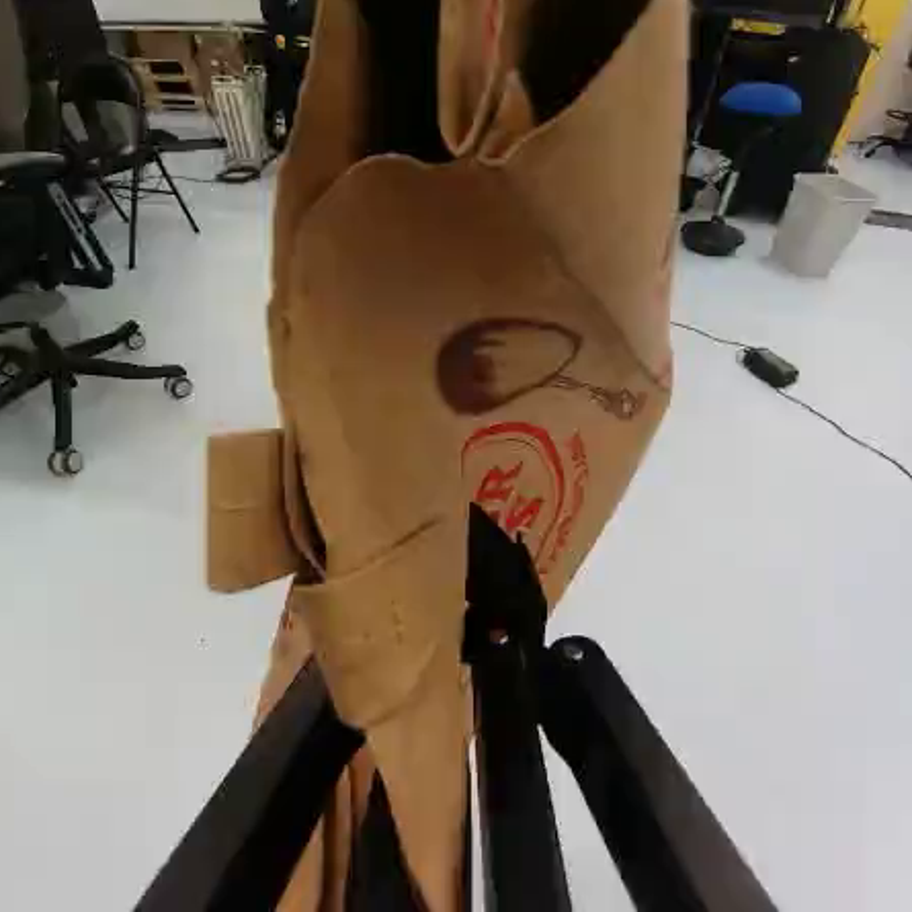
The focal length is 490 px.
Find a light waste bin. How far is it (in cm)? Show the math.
Location: (831, 205)
Edges: (788, 209), (849, 242)
Apparent size = √((849 − 788)² + (242 − 209)²) = 69 px
Physical size ≈ 31.7 cm
Distance from the camera = focal length × physical size / apparent size = 490 × 31.7 / 69 = 225.1 cm
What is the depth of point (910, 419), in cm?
159.2
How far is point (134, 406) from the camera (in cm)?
152.2
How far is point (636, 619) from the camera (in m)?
1.055
